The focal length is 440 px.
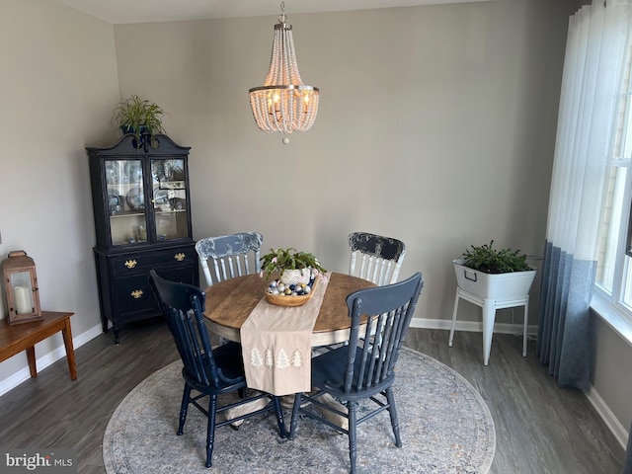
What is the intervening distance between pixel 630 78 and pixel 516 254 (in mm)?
1452

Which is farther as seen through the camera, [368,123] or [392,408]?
[368,123]

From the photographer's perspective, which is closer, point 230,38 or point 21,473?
point 21,473

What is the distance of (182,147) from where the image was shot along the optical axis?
3.74 metres

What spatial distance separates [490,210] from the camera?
3.63 metres

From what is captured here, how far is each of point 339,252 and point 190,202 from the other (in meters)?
1.39

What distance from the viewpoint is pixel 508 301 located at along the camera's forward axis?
3221mm

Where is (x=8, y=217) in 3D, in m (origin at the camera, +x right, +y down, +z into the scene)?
(-2.05, -0.13, 2.90)

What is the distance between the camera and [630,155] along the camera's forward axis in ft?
8.23

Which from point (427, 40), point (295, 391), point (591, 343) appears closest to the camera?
point (295, 391)

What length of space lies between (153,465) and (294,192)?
7.88ft

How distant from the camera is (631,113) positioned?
255cm

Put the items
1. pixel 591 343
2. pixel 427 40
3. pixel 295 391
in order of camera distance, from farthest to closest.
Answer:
pixel 427 40, pixel 591 343, pixel 295 391

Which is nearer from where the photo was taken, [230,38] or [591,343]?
[591,343]

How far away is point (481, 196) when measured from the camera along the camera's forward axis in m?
3.62

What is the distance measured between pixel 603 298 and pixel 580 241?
16.5 inches

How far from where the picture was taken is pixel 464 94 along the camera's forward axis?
3.51 metres

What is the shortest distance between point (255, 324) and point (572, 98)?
2.49 meters

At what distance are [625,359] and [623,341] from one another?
0.10 m

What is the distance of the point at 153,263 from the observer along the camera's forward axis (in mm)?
3678

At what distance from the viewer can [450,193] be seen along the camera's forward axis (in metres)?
3.67

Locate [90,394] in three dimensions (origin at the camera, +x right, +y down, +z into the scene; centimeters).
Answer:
(-147, 103, 285)

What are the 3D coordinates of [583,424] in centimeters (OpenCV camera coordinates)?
(152, 107, 249)
